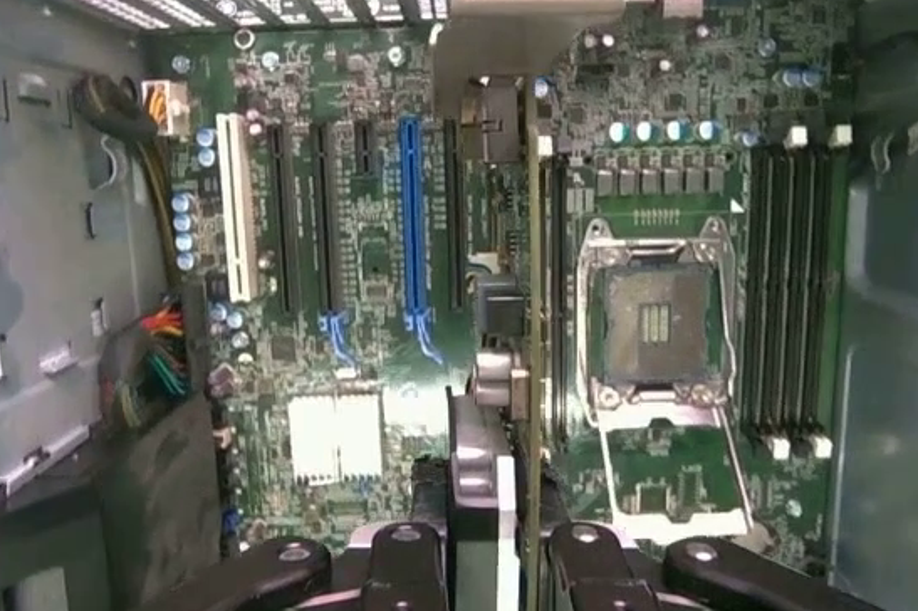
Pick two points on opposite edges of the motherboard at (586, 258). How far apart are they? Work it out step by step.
Real size ≈ 31.5 cm
Edges: (176, 244), (839, 268)
Size in the image = √((839 - 176)² + (268 - 244)²) = 663 px
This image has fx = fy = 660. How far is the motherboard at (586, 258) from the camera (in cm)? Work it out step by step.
Distance from the camera = focal length · real size / size in the image = 660 · 31.5 / 663 = 31.4 cm
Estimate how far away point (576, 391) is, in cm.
32.4
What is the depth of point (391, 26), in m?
0.30
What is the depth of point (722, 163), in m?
0.31
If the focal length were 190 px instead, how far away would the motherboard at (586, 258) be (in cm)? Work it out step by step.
Distance from the camera = focal length · real size / size in the image = 190 · 31.5 / 663 = 9.0 cm
